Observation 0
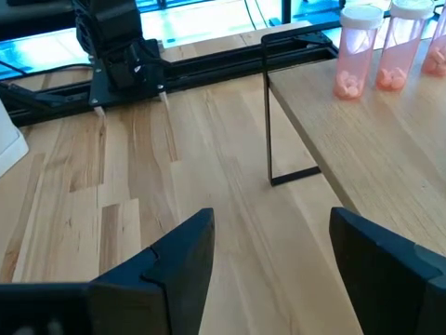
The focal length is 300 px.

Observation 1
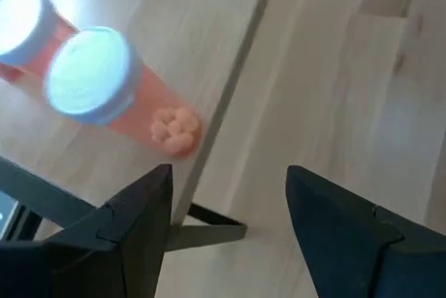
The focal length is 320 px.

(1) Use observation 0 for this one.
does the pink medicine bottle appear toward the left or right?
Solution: right
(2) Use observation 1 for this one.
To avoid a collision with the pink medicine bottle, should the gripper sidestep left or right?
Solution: right
